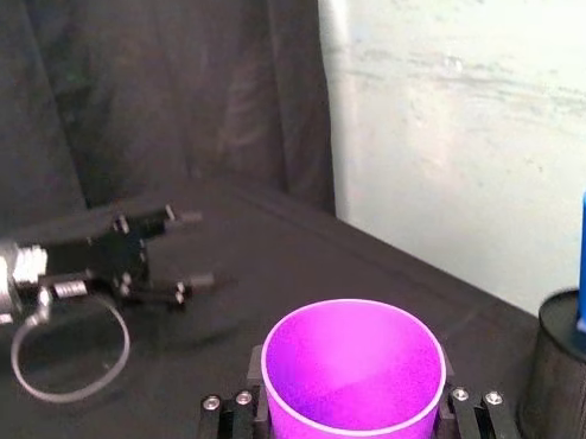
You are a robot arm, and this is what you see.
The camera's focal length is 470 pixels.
how far the purple cup seen at 352,382 from point 236,192
In centimeters, please. Reply in plain English.

Around 66 cm.

How far is point 432,362 from where the picture was taken (centimeters)? Reply in plain English.

15 cm from the camera.

Work out how far point 32,88 is from the camera's viewpoint. In centimeters, please. Reply in plain English.

71 cm, roughly.

Estimate how far point 559,56 lies from point 432,362 in the physical scene. In centimeters, please. Reply in plain English.

My estimate is 61 cm.

Find the real distance, not the image one, between point 556,271 and point 165,90. In centimeters, please. Reply in plain English.

approx 71 cm

Tell me how far into the scene the purple cup seen at 352,382 sits, measured from the camera. In centimeters, please. Reply in plain English.

It's 17 cm away.

Quick one: point 559,56 or point 236,192, which is farther out from the camera? Reply in plain English.

I think point 236,192.

When you look at this picture and think about how far things are from the camera, which would you say is nearer, point 165,90 or point 556,271? Reply in plain English.

I'd say point 556,271.

